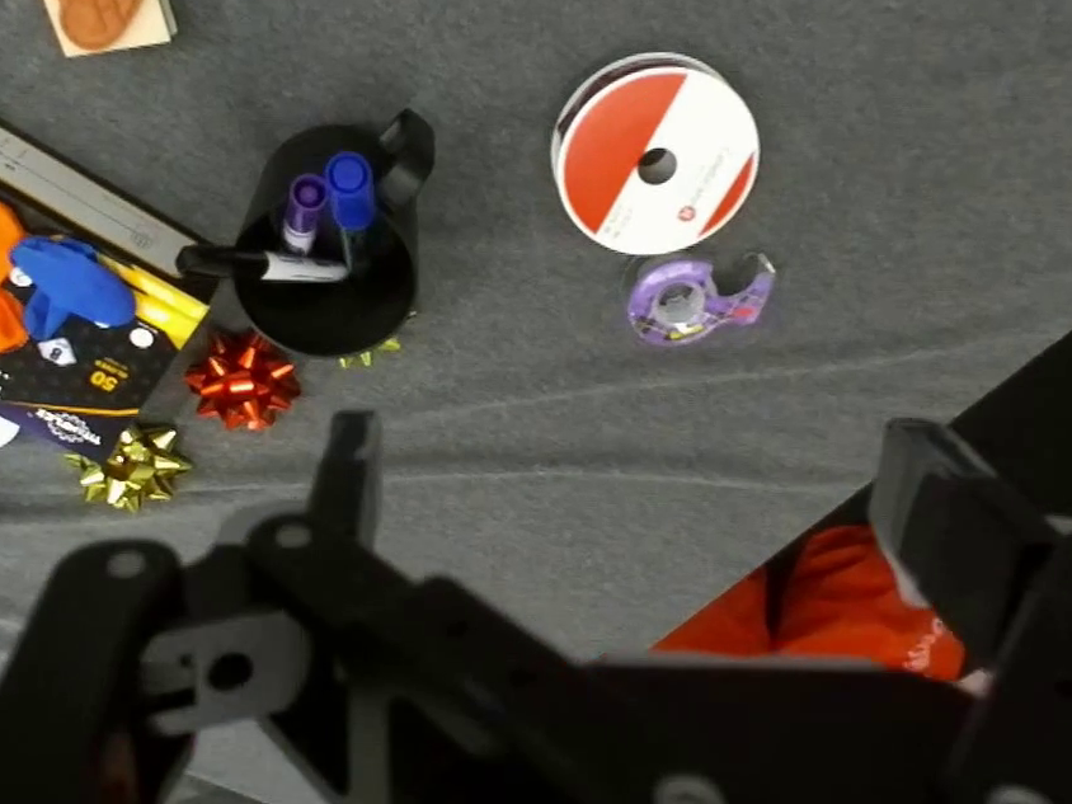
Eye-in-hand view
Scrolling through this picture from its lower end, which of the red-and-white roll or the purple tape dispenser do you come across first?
the purple tape dispenser
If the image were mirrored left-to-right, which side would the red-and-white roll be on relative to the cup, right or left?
left
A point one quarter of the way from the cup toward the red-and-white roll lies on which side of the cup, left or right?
right
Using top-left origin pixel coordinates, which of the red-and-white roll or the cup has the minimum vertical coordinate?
the red-and-white roll
